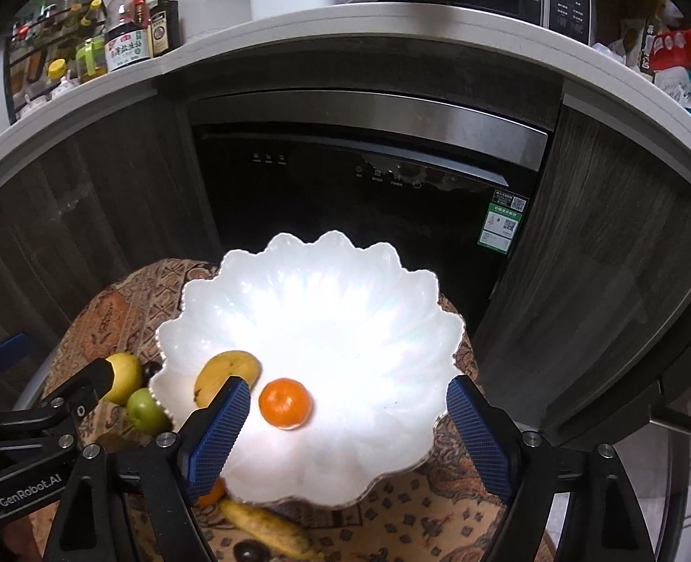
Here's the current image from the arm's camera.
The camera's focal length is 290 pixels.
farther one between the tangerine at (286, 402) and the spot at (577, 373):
The spot at (577, 373)
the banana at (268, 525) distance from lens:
6 inches
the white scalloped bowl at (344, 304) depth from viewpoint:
13 inches
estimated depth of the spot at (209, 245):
27 inches
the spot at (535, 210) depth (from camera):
12 inches
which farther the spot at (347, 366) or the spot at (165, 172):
The spot at (165, 172)
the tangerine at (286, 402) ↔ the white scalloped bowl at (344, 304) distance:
6 inches
